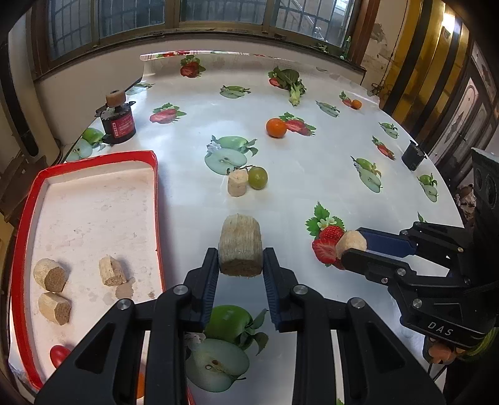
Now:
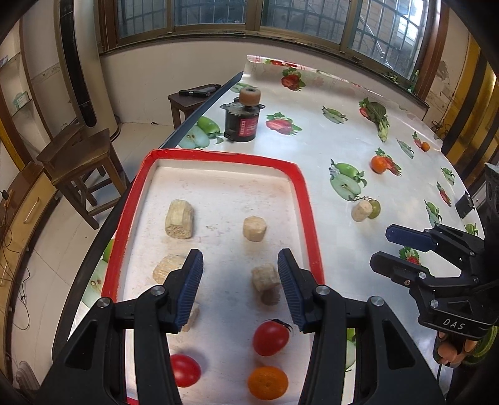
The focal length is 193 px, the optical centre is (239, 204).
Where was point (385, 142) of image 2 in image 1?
[297, 105]
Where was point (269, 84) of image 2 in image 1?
[168, 78]
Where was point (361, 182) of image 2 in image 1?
[249, 152]
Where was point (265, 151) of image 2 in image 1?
[140, 146]
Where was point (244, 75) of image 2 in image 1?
[144, 75]
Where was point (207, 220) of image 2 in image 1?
[74, 224]
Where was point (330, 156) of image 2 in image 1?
[213, 132]
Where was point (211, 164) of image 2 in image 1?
[82, 172]
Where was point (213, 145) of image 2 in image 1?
[95, 152]
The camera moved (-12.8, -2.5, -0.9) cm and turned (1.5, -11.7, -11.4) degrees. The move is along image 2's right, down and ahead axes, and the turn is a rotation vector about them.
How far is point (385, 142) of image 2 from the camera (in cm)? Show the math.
Match in image 1: (297, 105)
Lens distortion: too large to triangulate
Depth ~ 40.2 cm
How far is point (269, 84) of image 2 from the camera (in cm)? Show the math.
Match in image 1: (168, 78)
Lens distortion: too large to triangulate
Depth ~ 49.2 cm
